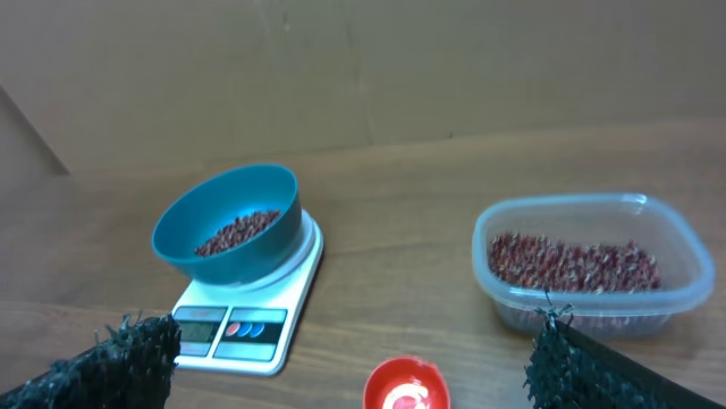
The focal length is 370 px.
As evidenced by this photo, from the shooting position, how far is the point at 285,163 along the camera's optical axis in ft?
2.304

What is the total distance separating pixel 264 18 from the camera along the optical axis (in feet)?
1.923

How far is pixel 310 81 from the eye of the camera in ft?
2.073

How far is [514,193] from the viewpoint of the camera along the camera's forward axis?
473mm

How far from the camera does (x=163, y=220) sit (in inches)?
16.59

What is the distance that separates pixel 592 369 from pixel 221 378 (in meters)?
0.363

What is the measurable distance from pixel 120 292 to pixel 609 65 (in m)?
0.748

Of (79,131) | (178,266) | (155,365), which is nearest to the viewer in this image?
(155,365)

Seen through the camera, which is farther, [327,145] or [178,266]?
[327,145]

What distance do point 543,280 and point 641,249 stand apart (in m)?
0.090

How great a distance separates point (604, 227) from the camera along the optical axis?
334 millimetres

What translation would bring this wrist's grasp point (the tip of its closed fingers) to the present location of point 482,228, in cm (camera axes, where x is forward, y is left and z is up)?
(23.7, -11.1, 1.1)

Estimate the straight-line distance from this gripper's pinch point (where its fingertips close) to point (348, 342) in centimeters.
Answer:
27.9

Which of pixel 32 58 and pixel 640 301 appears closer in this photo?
pixel 640 301

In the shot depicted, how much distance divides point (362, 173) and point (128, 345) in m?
0.536

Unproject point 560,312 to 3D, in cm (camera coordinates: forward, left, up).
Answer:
(26.2, -14.4, -7.9)

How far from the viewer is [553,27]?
500 mm

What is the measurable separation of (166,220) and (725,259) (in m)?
0.563

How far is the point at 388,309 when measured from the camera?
37.6 cm

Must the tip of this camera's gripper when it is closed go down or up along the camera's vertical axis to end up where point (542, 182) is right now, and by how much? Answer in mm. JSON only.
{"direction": "up", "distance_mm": 62}

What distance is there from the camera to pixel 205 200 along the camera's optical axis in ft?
1.537

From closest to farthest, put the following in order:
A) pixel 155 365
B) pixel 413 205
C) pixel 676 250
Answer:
1. pixel 155 365
2. pixel 676 250
3. pixel 413 205

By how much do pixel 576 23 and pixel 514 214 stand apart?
0.327 meters

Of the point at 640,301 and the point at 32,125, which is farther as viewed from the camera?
the point at 32,125

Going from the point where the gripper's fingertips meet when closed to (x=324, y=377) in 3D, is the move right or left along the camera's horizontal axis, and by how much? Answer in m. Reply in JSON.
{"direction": "left", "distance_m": 0.031}

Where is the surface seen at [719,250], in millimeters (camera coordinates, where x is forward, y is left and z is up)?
(338, -334, -44)

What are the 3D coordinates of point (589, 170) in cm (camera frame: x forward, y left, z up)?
(47.3, -29.7, 4.1)
